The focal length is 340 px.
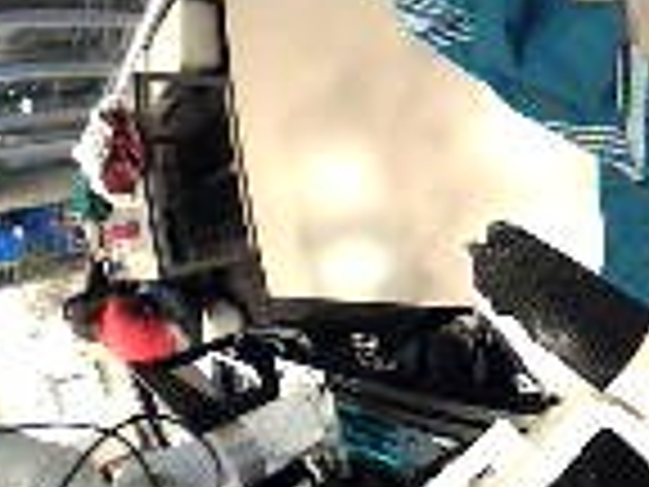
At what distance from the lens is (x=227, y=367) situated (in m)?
1.019

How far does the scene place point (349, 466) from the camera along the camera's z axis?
47.5 cm

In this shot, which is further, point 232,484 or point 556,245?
point 232,484

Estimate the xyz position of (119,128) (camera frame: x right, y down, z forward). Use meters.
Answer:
(-0.958, -0.532, 1.424)

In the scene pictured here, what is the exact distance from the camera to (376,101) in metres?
0.412

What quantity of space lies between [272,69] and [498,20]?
0.447 m

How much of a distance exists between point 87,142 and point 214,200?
0.880m

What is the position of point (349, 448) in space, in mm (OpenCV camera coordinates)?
(33, 314, 470)

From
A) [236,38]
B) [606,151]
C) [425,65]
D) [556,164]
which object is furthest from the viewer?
[236,38]

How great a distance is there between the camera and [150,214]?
1.370m

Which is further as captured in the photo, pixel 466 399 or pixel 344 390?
pixel 344 390

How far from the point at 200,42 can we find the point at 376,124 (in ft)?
5.977

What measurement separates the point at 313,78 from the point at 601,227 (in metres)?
0.432

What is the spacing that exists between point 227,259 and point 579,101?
5.143ft

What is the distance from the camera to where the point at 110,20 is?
238.4 centimetres

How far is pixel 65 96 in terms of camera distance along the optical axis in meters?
3.549

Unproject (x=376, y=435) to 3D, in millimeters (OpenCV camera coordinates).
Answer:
(67, 265, 426)

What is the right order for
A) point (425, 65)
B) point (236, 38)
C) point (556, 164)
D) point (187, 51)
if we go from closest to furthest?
point (556, 164), point (425, 65), point (236, 38), point (187, 51)

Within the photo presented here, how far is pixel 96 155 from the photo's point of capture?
1.390m

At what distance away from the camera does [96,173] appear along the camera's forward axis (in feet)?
4.516

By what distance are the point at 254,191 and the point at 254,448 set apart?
45.8cm

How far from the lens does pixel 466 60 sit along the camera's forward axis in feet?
0.986

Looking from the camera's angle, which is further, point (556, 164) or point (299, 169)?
point (299, 169)
